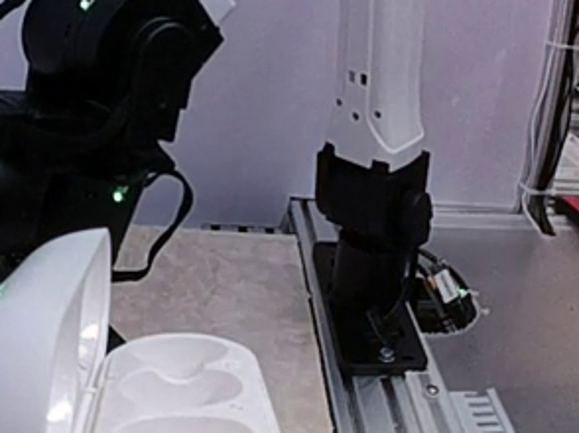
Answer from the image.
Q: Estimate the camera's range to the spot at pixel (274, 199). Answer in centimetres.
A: roughly 79.3 centimetres
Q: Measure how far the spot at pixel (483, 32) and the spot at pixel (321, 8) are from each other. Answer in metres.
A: roughly 0.185 metres
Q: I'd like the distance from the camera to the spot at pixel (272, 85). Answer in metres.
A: roughly 0.736 metres
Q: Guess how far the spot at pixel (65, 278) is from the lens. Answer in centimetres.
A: roughly 8.8 centimetres
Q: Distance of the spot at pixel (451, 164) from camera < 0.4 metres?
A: no
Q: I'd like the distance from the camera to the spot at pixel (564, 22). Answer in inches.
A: roughly 28.4 inches
